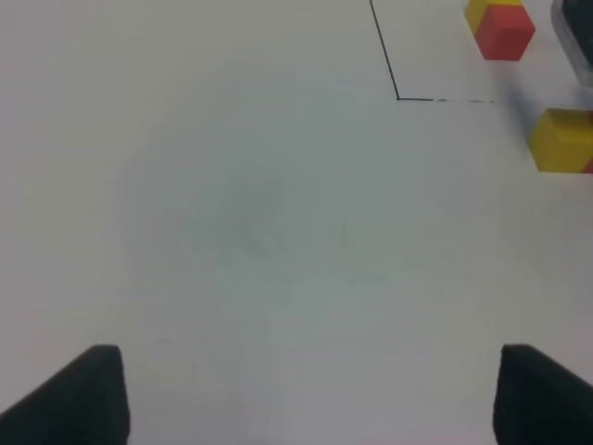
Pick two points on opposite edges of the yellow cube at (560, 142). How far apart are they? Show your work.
Actual size: about 5.6 cm
Endpoints: (560, 108), (560, 172)
Apparent size = 172 - 108 = 64 px
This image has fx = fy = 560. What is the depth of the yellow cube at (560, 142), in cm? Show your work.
Depth = focal length * actual size / apparent size = 560 * 5.6 / 64 = 49.0 cm
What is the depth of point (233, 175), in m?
0.457
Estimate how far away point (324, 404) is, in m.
0.353
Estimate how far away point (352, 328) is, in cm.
38.7
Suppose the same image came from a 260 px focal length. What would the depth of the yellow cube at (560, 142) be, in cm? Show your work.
Depth = focal length * actual size / apparent size = 260 * 5.6 / 64 = 22.8 cm
